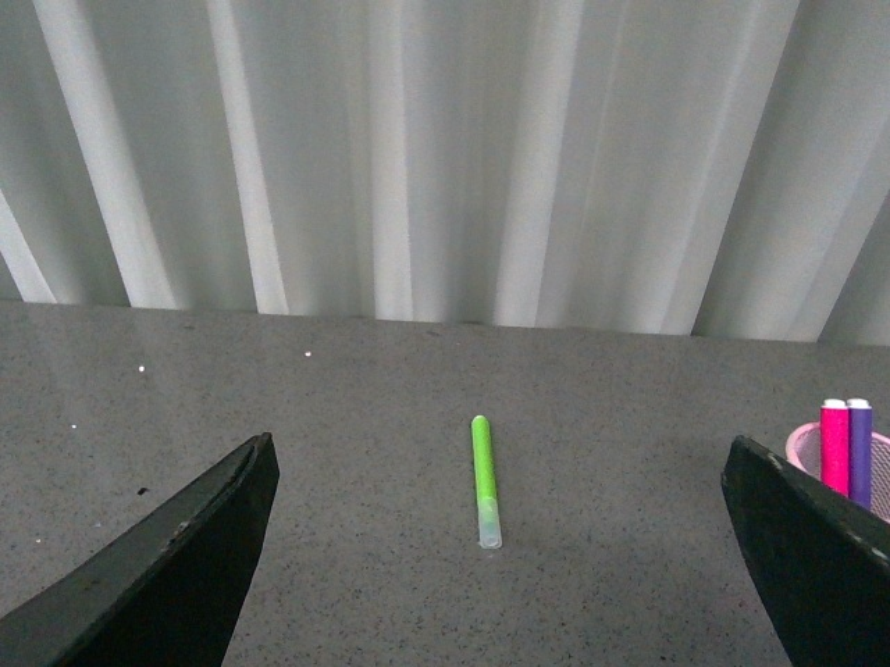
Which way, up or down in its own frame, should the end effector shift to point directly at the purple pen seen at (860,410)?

Down

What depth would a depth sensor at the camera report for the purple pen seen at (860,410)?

About 14.6in

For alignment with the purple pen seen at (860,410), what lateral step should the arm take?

Right 10.7in

